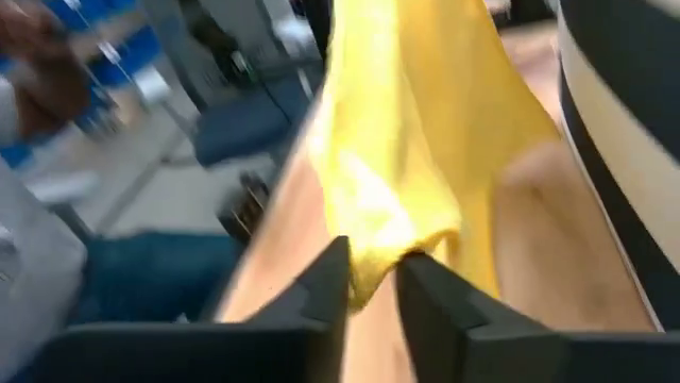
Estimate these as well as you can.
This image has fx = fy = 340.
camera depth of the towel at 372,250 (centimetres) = 9.6
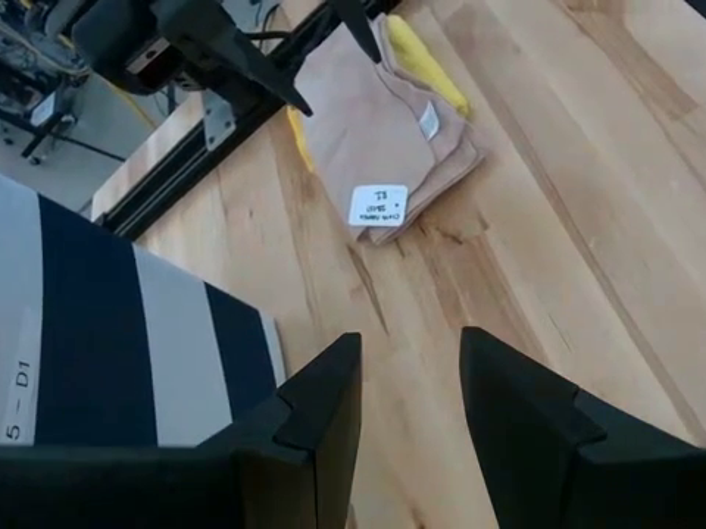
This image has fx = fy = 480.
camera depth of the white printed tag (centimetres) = 39.2
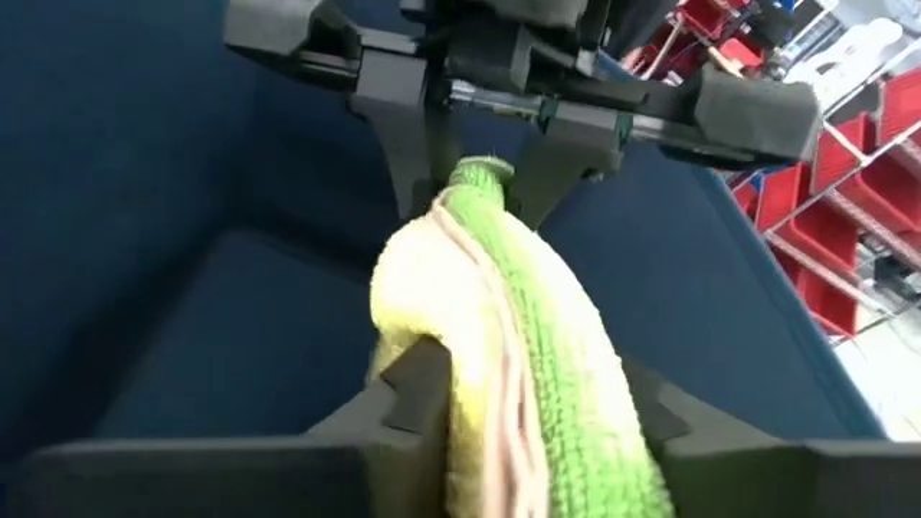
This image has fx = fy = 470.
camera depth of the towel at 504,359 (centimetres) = 7.9
